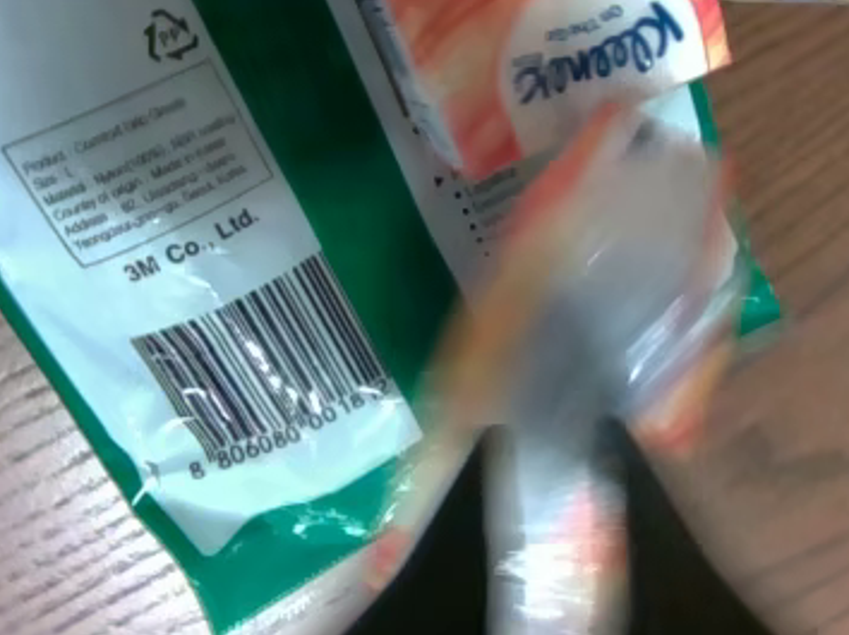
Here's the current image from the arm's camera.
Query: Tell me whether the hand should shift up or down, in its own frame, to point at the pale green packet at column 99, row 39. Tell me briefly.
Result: Shift up.
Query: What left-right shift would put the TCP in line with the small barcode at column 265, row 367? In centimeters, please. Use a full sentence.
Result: The horizontal offset in the image from the tool tip to the small barcode at column 265, row 367 is 5.1 cm left.
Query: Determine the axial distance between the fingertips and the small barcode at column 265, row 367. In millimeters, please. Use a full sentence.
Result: Depth-wise, along the approach, the small barcode at column 265, row 367 lies in front of the fingers by 44 mm.
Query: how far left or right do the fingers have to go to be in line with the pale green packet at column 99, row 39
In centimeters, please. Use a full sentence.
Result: The sideways correction needed to align the end effector with the pale green packet at column 99, row 39 is 7.0 cm left.
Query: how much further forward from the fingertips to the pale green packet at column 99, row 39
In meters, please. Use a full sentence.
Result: Counting only the direction the gripper points, the pale green packet at column 99, row 39 is ahead of the jaw tips by 0.050 m.
